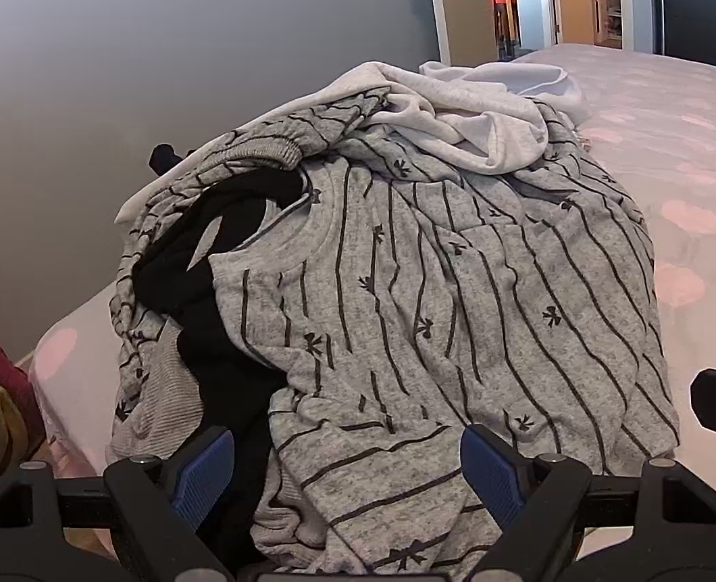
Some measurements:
Query: From the camera's point of view, is pixel (713, 209) or pixel (207, 21) farther away?
a) pixel (207, 21)
b) pixel (713, 209)
Result: a)
Query: Estimate depth: pixel (462, 26).
a) 698 millimeters
b) 363 millimeters
c) 1344 millimeters
d) 2588 millimeters
Result: d)
Query: Along the viewing direction, how far away is pixel (309, 491)?
a) 245 millimeters
b) 144 millimeters
Result: a)
Query: What depth does the camera see pixel (237, 297) at?
a) 700 millimeters
b) 336 millimeters
c) 161 millimeters
Result: b)
Query: How far is pixel (91, 431) from me, looking through this camera?
a) 445 millimeters
b) 974 millimeters
Result: a)
Query: Give an estimate of the distance between pixel (91, 431) and pixel (713, 209).
a) 241 millimeters
b) 722 millimeters
c) 1250 millimeters
d) 417 millimeters
Result: b)
